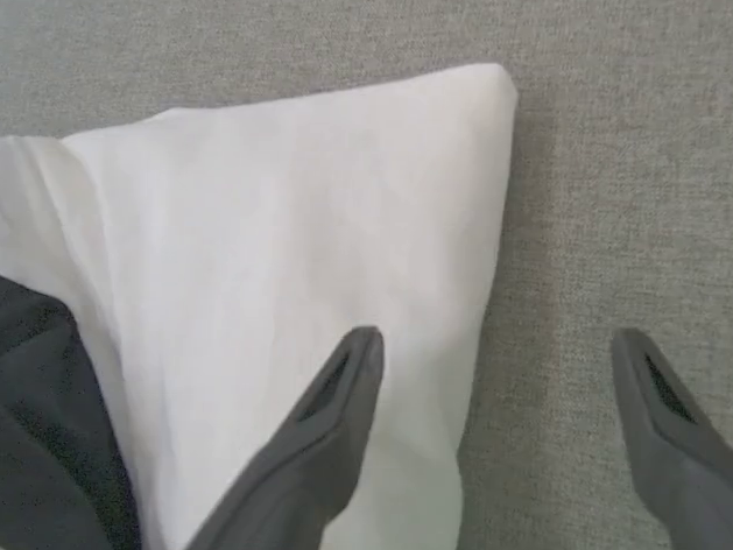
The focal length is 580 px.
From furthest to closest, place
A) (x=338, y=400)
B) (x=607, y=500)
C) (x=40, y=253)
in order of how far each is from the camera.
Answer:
1. (x=40, y=253)
2. (x=607, y=500)
3. (x=338, y=400)

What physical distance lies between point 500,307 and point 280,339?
58 mm

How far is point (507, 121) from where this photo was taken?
0.488 ft

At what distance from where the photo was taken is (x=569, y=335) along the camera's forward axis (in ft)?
0.473

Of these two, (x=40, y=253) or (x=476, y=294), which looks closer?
(x=476, y=294)

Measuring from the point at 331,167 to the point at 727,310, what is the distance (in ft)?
0.357

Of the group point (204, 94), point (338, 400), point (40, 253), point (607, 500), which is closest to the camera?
point (338, 400)

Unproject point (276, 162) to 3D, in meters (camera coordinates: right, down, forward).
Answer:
(-0.024, -0.031, 0.170)

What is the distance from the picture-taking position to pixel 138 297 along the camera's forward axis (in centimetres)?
18.3

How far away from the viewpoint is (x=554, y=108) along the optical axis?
0.158m

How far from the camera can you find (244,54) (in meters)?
0.232

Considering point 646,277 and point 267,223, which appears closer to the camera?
point 646,277

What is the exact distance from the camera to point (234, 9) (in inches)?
9.56

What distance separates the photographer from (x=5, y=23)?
13.77 inches

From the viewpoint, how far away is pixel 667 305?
132 millimetres

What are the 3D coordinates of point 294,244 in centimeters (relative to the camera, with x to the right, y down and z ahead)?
(-1.8, -0.8, 15.8)

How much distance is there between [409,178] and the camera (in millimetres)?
149

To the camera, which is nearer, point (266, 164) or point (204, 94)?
point (266, 164)

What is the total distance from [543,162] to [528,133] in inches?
0.42

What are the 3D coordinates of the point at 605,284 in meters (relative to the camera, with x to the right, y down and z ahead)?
(0.061, 0.003, 0.141)

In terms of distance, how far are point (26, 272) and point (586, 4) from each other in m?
0.186

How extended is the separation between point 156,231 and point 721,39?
0.169 m

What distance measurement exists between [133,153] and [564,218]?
13.5cm
